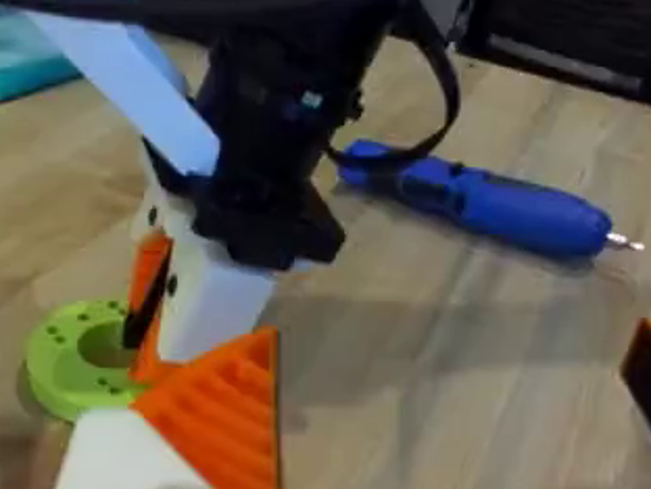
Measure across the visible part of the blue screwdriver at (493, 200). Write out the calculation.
True size: about 4.2 cm
Endpoints: (485, 232), (501, 176)
Apparent size = sqrt((501 - 485)^2 + (232 - 176)^2) = 58 px
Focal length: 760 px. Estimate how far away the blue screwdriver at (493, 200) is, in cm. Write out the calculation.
Depth = focal length * true size / apparent size = 760 * 4.2 / 58 = 55.0 cm
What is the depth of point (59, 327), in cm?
40.4
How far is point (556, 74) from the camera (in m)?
1.721
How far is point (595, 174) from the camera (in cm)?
68.7
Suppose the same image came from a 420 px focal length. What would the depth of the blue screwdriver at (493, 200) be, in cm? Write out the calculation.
Depth = focal length * true size / apparent size = 420 * 4.2 / 58 = 30.4 cm
